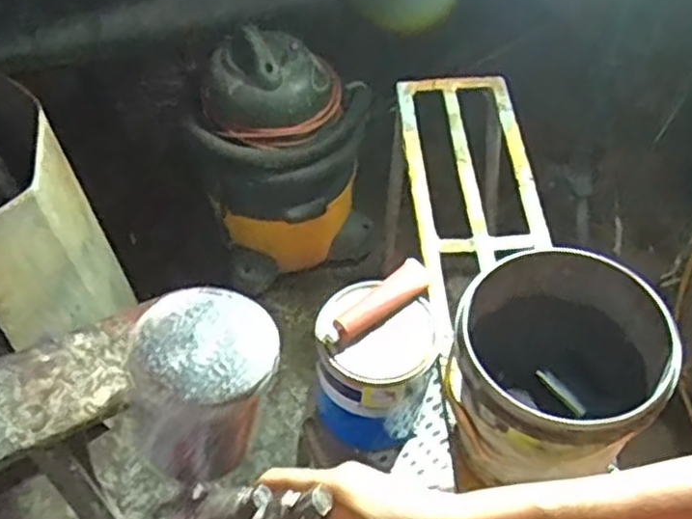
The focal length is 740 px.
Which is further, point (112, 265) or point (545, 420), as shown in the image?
point (112, 265)

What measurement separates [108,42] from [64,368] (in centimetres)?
77.7

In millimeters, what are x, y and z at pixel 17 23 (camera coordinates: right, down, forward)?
(-689, -499, 1623)

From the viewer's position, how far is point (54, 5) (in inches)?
62.86

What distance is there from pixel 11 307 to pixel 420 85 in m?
0.822

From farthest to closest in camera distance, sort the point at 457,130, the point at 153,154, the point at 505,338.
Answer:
the point at 153,154 > the point at 457,130 > the point at 505,338

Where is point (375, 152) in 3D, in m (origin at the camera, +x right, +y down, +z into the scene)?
(0.069, -0.241, 1.660)

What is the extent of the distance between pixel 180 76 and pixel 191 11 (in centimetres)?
15.6

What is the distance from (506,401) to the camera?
0.700 meters

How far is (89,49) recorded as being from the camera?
5.469ft

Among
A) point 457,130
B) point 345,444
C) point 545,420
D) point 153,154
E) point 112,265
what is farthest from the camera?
point 153,154

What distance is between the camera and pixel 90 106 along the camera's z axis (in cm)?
175.3

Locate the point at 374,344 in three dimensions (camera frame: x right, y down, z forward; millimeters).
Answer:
(39, 113, 970)

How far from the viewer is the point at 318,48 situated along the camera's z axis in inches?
61.41

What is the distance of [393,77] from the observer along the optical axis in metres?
1.487

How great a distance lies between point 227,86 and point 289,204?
301 millimetres

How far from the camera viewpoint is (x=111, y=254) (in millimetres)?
1593

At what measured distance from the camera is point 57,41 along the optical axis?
65.11 inches

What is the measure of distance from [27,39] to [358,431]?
1147 mm

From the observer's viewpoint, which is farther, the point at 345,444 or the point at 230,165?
the point at 230,165

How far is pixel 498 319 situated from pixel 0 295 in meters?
0.855

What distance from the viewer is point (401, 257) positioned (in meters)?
1.807
